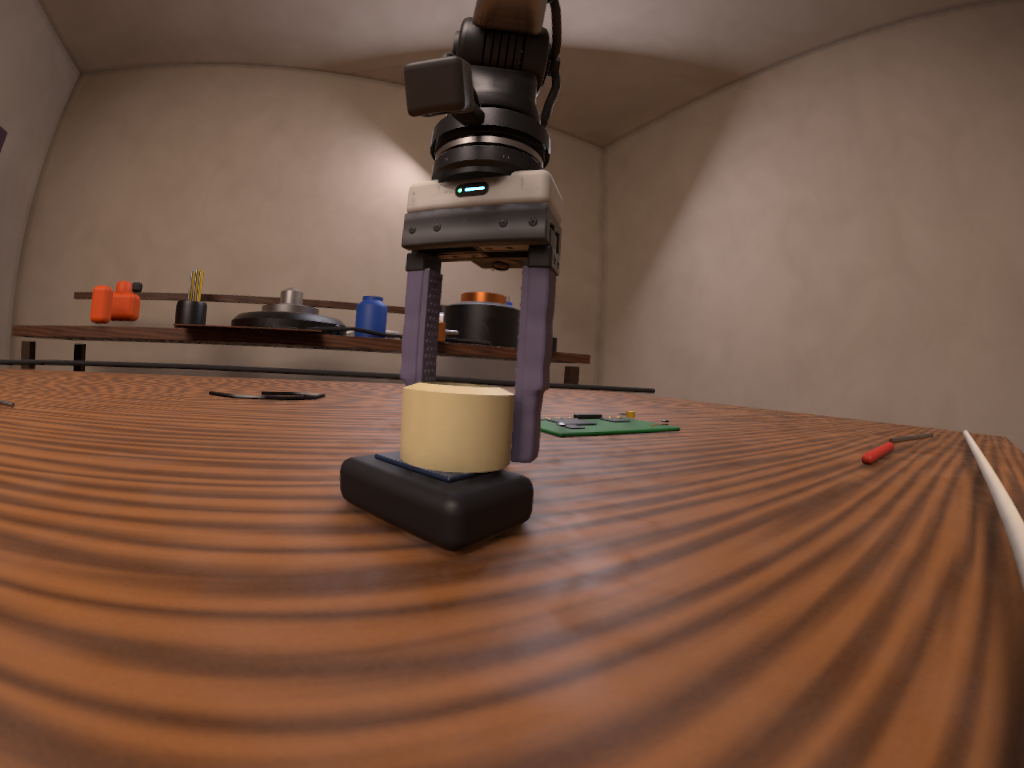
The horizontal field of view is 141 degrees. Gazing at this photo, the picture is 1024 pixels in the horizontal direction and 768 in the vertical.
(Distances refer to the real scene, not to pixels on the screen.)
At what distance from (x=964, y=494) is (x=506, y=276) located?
3.081m

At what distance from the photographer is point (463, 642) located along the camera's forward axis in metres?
0.100

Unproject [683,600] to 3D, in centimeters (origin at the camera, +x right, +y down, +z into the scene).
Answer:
(6.0, 7.5, 12.2)

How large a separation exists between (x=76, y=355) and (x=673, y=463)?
280.8 cm

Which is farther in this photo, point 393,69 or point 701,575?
point 393,69

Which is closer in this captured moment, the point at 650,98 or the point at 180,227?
the point at 180,227

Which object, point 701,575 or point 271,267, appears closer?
point 701,575

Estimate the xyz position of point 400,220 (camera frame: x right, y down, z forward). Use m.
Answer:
(-0.781, -1.145, 2.684)

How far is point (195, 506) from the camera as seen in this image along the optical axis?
16.0 centimetres

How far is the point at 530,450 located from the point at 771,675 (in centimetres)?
15.0

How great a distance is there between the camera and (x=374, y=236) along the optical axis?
102.75 inches

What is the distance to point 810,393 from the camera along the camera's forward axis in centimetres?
187.5

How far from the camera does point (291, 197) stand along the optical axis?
231.1cm

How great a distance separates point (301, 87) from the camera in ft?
7.266

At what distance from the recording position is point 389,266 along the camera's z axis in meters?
2.678

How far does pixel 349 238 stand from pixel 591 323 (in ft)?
6.815

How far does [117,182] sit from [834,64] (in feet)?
15.363

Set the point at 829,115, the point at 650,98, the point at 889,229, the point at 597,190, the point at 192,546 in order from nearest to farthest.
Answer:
1. the point at 192,546
2. the point at 889,229
3. the point at 829,115
4. the point at 650,98
5. the point at 597,190

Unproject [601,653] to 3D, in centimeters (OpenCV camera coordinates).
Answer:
(2.5, 7.4, 9.6)

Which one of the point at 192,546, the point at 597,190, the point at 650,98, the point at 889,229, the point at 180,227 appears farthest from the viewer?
the point at 597,190

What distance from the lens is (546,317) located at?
202mm

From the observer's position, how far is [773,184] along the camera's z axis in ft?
6.593

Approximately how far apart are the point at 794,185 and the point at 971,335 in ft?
4.407
